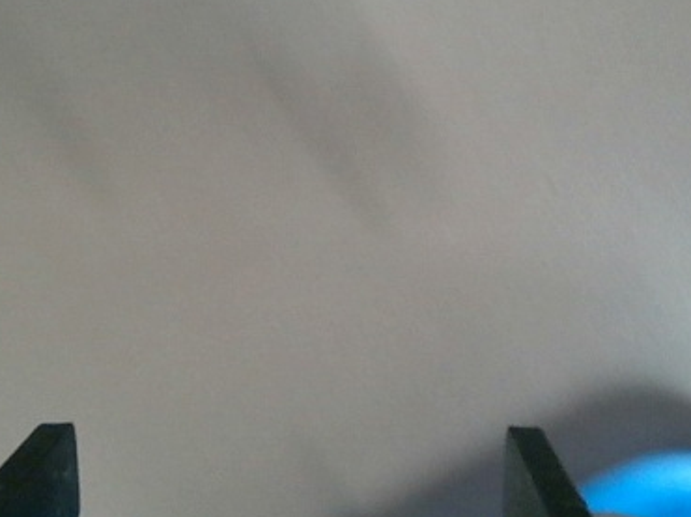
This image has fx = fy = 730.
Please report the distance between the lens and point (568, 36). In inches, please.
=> 9.4 inches.
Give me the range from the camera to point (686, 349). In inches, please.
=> 10.2 inches.
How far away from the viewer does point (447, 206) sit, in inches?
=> 10.2 inches.
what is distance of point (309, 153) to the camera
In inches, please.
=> 10.3 inches.
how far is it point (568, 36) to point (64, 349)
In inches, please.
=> 8.9 inches.
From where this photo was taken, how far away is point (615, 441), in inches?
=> 10.7 inches.
